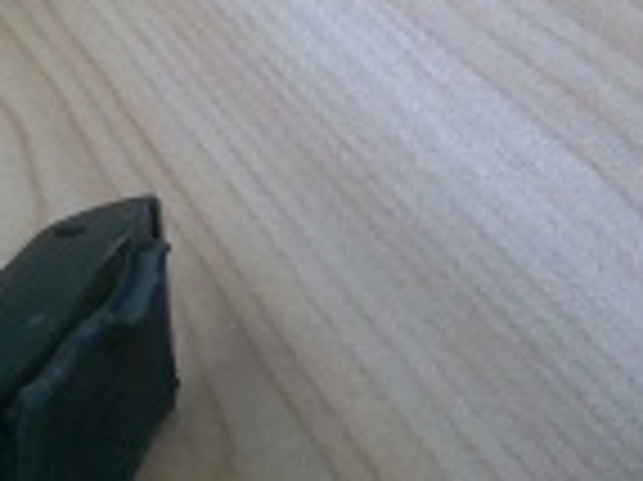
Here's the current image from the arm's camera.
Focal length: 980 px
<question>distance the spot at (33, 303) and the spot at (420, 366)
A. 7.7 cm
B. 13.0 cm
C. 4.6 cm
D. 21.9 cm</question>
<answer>C. 4.6 cm</answer>
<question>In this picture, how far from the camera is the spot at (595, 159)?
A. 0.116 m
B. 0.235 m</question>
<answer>A. 0.116 m</answer>
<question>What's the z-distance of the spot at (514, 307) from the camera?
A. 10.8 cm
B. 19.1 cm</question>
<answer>A. 10.8 cm</answer>
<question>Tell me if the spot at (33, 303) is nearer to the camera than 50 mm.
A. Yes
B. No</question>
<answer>B. No</answer>
